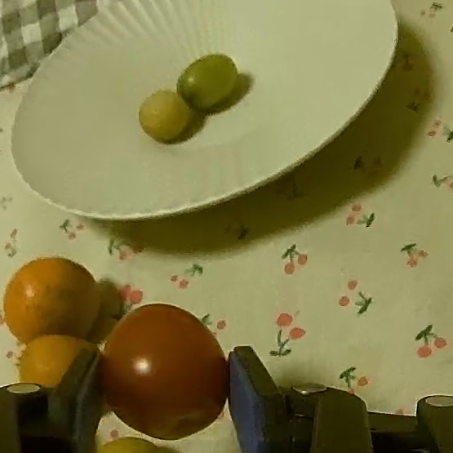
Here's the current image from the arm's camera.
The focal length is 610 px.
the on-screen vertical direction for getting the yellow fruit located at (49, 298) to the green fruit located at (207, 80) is up
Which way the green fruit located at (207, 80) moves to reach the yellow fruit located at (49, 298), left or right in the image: left.
